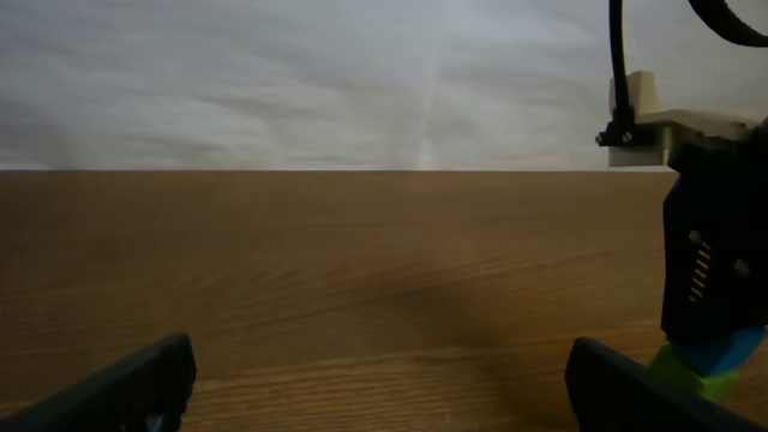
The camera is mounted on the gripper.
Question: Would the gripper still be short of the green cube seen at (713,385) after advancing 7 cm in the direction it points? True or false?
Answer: true

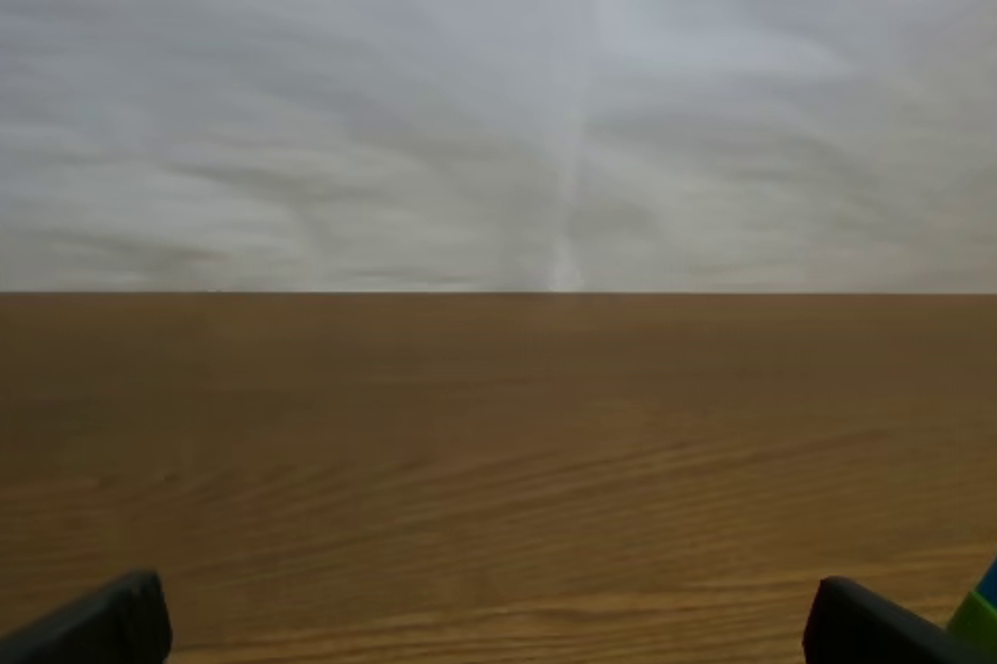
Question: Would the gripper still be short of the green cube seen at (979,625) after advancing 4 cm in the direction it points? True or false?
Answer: true

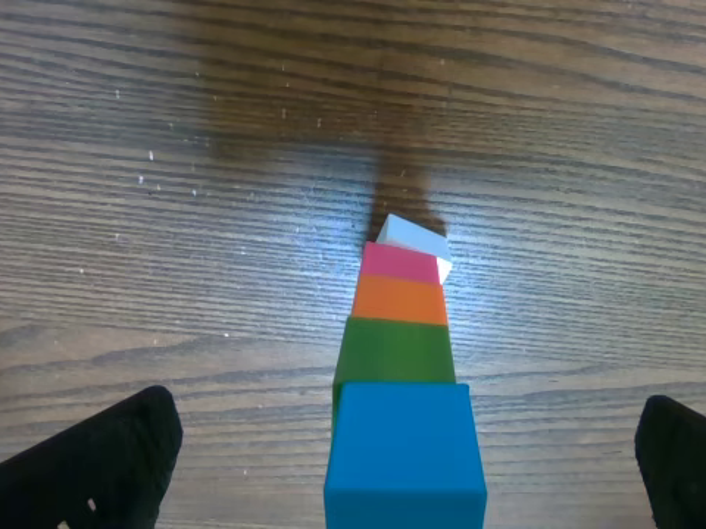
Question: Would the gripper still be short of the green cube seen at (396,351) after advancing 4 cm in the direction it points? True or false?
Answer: false

